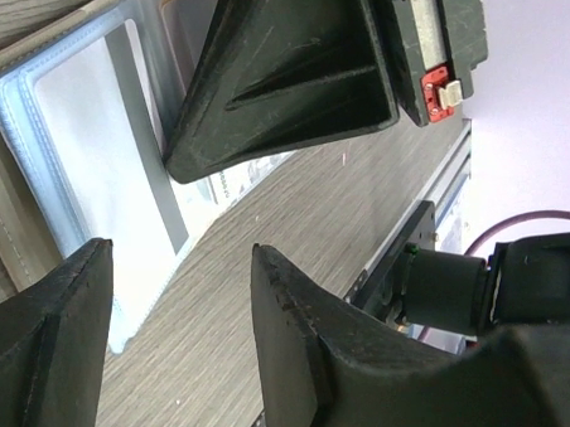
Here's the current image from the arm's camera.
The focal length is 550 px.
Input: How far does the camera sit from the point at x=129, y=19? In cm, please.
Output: 16.8 centimeters
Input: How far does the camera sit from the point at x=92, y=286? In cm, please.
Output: 11.2 centimeters
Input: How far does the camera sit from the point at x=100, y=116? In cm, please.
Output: 15.8 centimeters
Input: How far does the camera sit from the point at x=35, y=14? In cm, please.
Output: 14.3 centimeters
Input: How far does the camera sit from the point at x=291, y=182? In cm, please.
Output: 30.0 centimeters
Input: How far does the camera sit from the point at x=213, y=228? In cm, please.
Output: 23.8 centimeters
